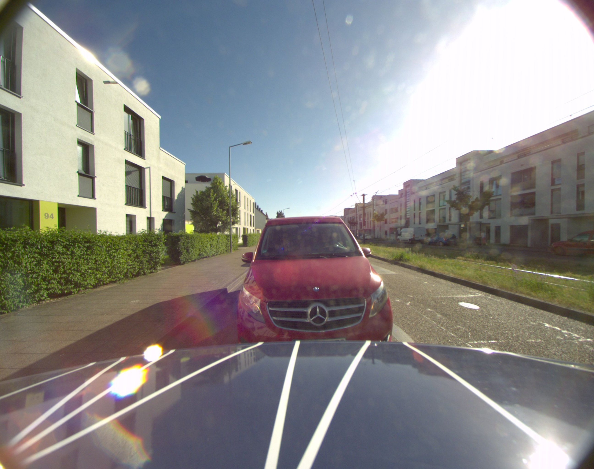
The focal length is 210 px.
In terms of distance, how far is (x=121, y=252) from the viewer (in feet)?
20.3

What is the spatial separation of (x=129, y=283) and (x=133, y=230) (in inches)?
249

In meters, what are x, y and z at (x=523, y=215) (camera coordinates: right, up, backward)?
(25.23, 2.43, -23.35)

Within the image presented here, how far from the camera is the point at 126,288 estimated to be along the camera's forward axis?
20.0 feet

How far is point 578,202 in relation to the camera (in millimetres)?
18673

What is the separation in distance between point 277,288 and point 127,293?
17.8 feet

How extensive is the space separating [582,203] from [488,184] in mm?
9741

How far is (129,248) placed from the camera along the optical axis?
6.53m

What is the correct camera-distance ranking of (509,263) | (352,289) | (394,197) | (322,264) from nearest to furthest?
(352,289), (322,264), (509,263), (394,197)

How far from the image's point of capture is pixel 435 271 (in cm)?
718

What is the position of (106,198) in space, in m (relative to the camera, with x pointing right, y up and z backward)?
(-8.96, 1.79, -9.78)

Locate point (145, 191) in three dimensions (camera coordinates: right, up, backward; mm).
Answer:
(-8974, 2674, -12228)

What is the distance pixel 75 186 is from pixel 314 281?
11.2 meters

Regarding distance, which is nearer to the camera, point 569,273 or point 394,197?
point 569,273

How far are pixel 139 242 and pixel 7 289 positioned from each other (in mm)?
3166

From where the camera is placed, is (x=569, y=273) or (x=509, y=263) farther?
(x=509, y=263)

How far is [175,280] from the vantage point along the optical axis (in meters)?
7.18

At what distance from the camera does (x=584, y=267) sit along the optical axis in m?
9.48

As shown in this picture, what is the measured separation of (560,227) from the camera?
20.0 meters

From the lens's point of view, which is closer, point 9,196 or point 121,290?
point 121,290

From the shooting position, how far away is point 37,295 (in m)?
4.22

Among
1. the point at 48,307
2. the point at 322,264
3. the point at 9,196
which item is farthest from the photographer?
the point at 9,196

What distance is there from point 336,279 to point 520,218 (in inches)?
1279
